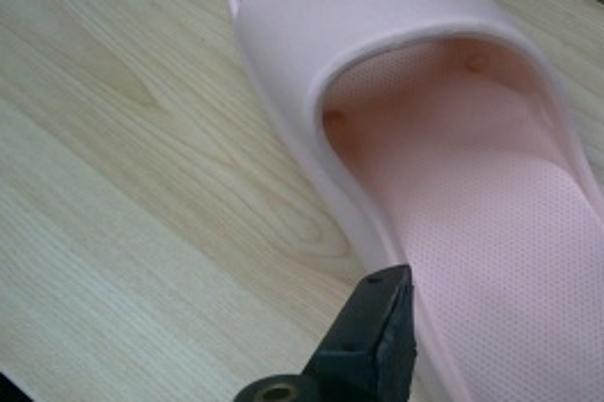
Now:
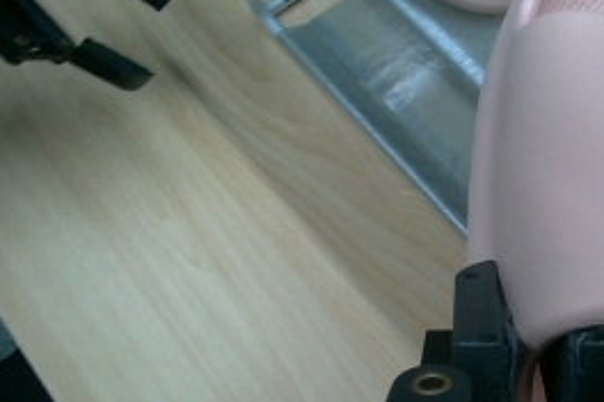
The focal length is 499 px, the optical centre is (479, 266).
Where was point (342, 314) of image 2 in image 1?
out of view
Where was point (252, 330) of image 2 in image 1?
[52, 15]
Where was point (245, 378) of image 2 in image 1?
[51, 72]
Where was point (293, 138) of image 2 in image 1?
out of view
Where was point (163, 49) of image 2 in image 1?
out of view
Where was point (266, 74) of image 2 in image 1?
out of view
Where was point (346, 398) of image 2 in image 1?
[204, 67]
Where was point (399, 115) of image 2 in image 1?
out of view
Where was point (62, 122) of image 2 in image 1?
out of view
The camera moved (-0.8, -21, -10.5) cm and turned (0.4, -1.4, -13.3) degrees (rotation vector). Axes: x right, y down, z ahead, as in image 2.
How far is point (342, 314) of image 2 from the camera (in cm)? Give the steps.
Same point in image 1: out of view, so can't triangulate
Depth by eye ≈ 35.8 cm
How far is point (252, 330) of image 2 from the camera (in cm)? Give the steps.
Same point in image 1: (52, 15)
Lens distortion: small
Without the rotation = (52, 15) rotated by (-0.4, 1.4, 13.3) degrees = (141, -64)
Disparity in y = -64 − 330 = -394 px
Pixels from centre = -64 − 266 = -330 px
Depth = (focal length × move down − pixels from centre × move ahead) / disparity = (499 × (-21) − (-330) × (-10.5)) / (-394) = (-10479 − 3465) / (-394) = -13944 / (-394) = 35.4 cm
